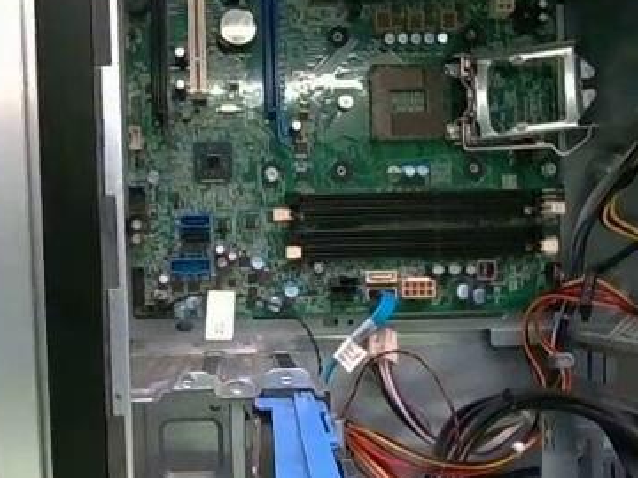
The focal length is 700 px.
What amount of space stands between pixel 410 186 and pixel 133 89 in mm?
162

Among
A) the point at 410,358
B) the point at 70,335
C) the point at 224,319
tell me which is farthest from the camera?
the point at 410,358

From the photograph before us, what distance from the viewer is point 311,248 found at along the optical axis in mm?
386

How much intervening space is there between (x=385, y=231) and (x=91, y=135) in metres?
0.20

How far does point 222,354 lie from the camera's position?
1.203ft

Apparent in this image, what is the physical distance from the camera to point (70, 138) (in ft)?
0.75

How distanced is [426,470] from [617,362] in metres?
0.11

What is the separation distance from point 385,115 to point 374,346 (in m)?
0.13

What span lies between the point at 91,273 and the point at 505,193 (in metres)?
0.25

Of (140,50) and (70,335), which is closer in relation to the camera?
(70,335)

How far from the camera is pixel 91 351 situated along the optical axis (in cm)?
22.7

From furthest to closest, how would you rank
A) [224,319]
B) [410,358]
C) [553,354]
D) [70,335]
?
[410,358]
[553,354]
[224,319]
[70,335]

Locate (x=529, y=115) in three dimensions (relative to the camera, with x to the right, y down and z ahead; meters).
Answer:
(0.117, -0.068, 0.409)

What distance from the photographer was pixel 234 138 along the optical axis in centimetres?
39.0

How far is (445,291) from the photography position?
40.0 centimetres

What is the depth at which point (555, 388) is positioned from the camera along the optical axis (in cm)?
35.4

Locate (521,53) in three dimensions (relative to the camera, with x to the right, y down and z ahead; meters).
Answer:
(0.108, -0.099, 0.396)

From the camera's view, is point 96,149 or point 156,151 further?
point 156,151

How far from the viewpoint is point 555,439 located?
0.36 metres

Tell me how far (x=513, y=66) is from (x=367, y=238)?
4.99 inches

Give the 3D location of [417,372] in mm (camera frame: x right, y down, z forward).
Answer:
(56, 78, 406)

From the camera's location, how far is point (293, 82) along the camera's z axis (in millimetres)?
395

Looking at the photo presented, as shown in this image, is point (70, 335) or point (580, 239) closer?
point (70, 335)
